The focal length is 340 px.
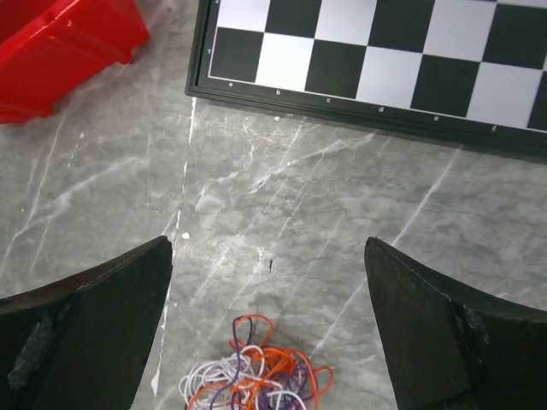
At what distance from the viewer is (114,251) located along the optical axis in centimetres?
29.4

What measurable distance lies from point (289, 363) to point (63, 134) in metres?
0.271

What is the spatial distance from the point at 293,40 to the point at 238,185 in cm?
11.3

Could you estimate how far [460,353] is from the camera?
7.0 centimetres

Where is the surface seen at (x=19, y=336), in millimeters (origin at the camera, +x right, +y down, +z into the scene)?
(-49, 25, 63)

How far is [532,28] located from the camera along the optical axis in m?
0.202

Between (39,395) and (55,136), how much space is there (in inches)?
11.34

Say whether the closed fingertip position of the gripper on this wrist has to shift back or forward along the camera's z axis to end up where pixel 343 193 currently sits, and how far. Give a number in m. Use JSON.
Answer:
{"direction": "forward", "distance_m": 0.103}

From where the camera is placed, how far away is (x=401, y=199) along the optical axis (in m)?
0.245

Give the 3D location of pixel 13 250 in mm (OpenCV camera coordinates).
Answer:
(-254, 45, 316)

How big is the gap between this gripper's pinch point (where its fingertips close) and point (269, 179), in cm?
11.9

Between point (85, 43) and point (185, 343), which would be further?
point (185, 343)

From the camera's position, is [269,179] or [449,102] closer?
[449,102]

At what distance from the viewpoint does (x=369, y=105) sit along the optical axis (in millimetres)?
225

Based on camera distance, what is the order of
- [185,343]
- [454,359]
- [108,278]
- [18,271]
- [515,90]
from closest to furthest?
1. [454,359]
2. [108,278]
3. [515,90]
4. [185,343]
5. [18,271]

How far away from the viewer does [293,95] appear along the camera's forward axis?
0.234m

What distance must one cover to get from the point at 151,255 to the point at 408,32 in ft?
0.676

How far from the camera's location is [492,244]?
236 millimetres

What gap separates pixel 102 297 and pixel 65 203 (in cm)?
25.4

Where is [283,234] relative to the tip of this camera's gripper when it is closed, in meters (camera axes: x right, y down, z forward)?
(0.008, 0.006, 0.115)

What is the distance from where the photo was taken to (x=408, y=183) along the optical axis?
0.243 m

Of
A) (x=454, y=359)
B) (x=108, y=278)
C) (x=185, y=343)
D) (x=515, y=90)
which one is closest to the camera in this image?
(x=454, y=359)

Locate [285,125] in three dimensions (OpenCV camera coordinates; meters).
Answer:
(0.004, -0.060, 0.256)

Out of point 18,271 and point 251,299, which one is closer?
point 251,299

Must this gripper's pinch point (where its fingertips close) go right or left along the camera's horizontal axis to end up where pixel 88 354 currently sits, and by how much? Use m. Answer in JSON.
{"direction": "left", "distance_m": 0.044}

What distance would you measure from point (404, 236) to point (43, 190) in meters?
0.315

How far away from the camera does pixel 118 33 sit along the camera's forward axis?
238 mm
